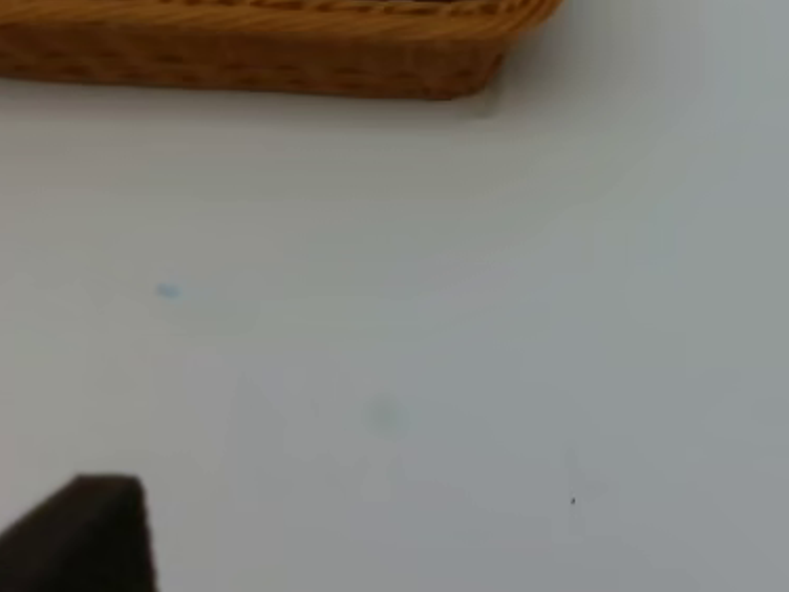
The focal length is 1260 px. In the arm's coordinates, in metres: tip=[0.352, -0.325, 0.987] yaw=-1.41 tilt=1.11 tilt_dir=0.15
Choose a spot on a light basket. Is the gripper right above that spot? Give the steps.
Light basket: pixel (303, 43)
Going straight down, the gripper lands: below the picture
Gap right in the picture ≈ -0.097 m
Gap up in the picture ≈ 0.327 m
Picture right, in the arm's axes = (cos(yaw), sin(yaw)) = (cos(-1.41), sin(-1.41)) = (0.160, -0.987)
Picture up, in the arm's axes = (-sin(yaw), cos(yaw)) = (0.987, 0.160)
Move = gap right × picture right + gap up × picture up = -0.097 × (0.160, -0.987) + 0.327 × (0.987, 0.160) = (0.307, 0.148) m
New position = tip + move = (0.352, -0.325) + (0.307, 0.148) = (0.659, -0.177) m
Distance to move = √(0.307² + 0.148²) = 0.341 m
Lined up (within 0.02 m)? 0.341 ≥ 0.02, so no
